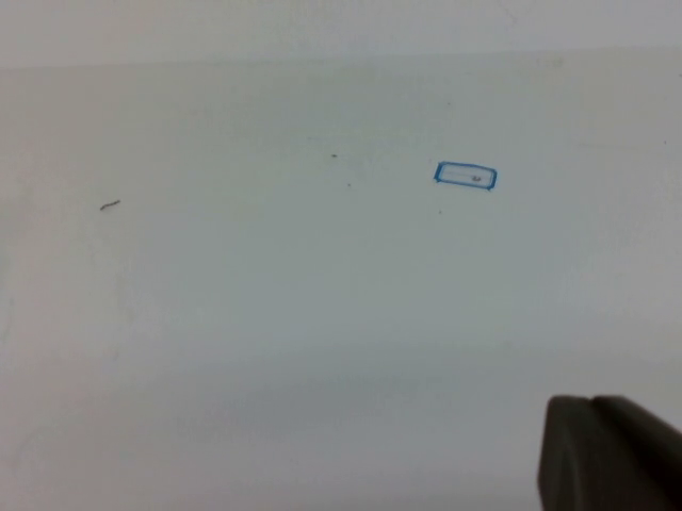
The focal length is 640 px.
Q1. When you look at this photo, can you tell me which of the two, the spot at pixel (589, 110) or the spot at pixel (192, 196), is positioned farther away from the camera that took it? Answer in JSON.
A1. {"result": "spot at pixel (589, 110)"}

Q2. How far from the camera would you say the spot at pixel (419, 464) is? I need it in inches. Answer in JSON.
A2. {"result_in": 10.8}

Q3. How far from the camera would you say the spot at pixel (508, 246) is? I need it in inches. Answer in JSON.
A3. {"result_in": 14.7}

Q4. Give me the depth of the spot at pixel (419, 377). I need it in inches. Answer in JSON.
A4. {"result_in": 12.0}

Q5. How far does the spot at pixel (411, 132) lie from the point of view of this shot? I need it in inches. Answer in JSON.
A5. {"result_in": 18.2}

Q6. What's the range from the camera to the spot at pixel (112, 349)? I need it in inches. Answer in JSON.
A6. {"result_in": 12.6}

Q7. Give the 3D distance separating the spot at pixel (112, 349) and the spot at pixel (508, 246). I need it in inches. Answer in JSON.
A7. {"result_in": 8.8}

